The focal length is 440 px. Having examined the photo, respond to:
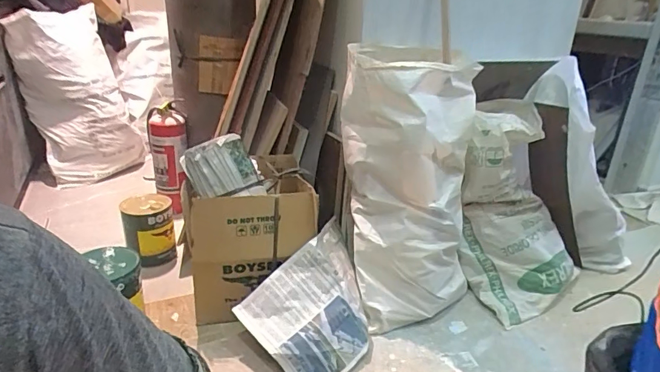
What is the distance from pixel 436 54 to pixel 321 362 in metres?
0.88

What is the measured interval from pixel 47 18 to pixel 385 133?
147.2cm

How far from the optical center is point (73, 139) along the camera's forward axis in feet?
6.34

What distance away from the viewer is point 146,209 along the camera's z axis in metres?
1.44

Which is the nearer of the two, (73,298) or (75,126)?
(73,298)

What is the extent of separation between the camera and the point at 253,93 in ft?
4.97

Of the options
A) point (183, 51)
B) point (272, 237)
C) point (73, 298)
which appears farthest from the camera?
point (183, 51)

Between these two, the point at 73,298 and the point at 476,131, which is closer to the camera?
the point at 73,298

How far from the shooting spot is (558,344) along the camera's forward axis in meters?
1.24

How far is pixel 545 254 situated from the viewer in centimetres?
137.8

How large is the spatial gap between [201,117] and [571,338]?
4.791 feet

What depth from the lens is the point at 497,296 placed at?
4.487 feet

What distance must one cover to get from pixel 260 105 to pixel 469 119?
0.72 m

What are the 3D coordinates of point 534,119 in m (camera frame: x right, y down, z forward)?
(0.661, -0.216, 1.423)

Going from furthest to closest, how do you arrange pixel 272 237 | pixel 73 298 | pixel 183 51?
pixel 183 51 → pixel 272 237 → pixel 73 298

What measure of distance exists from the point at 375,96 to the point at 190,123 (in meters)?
0.89

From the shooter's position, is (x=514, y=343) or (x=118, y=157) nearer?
(x=514, y=343)

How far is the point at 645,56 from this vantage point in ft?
6.81

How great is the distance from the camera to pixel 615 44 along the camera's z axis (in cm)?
230.9

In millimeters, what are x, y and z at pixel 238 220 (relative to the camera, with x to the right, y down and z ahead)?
(-244, 91, 1168)

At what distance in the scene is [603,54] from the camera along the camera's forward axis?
236.7 cm

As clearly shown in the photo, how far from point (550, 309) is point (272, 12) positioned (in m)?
1.33

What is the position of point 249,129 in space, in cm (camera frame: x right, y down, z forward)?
(-28.3, -19.7, 155.0)
